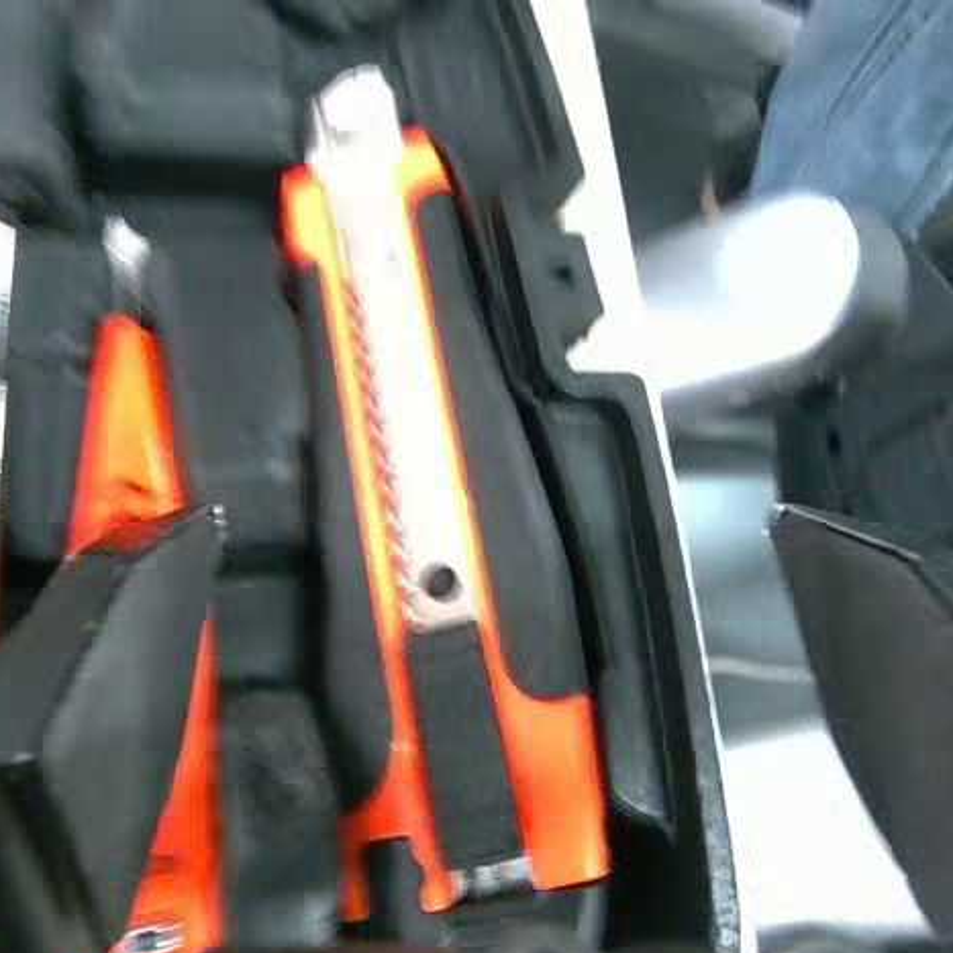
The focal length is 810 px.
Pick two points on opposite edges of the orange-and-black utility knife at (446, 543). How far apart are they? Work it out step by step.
Real size ~ 12.4 cm
Edge pixels: (411, 131), (477, 895)
Apparent size = sqrt((477 - 411)**2 + (895 - 131)**2) = 767 px
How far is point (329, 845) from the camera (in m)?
0.100
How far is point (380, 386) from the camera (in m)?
0.126
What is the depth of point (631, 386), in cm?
12.8
